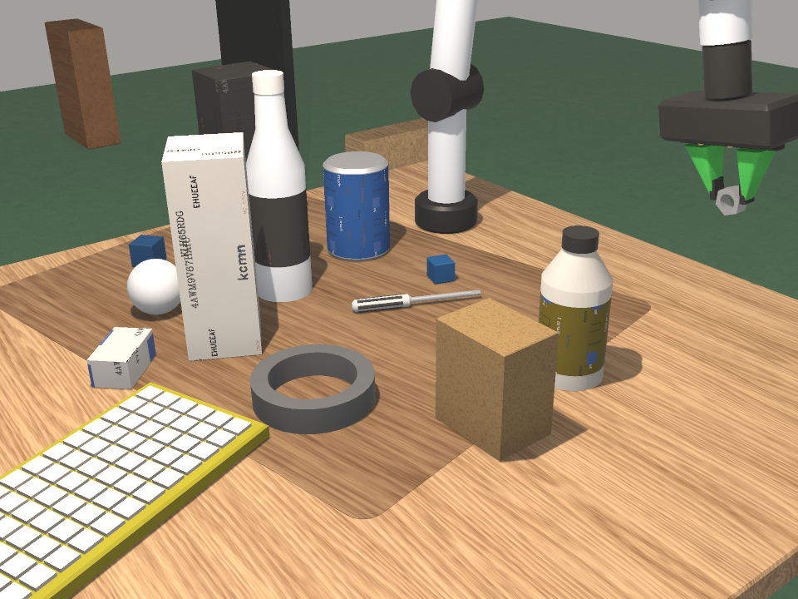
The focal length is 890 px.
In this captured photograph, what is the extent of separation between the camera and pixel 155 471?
0.652 metres

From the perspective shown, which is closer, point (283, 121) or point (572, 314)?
point (572, 314)

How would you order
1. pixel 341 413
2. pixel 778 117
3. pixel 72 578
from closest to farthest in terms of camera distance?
pixel 72 578 → pixel 341 413 → pixel 778 117

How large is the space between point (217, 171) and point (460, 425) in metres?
0.293

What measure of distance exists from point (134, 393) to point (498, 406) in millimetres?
310

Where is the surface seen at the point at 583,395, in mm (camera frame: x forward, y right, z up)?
(766, 159, -83)

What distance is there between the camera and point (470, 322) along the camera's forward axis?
0.688m

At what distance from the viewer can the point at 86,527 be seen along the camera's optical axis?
0.603 m

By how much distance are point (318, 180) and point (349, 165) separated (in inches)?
98.69

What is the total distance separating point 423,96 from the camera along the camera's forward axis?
103.7 cm

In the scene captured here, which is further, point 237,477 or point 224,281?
point 224,281

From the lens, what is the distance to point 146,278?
2.880 feet

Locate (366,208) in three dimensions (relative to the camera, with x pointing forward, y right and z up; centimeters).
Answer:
(99.4, -3.6, 10.2)

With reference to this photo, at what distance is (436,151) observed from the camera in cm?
106.7

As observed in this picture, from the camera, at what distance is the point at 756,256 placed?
275.6 centimetres

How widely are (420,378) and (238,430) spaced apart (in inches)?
6.97

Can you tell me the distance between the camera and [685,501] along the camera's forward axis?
64.0cm
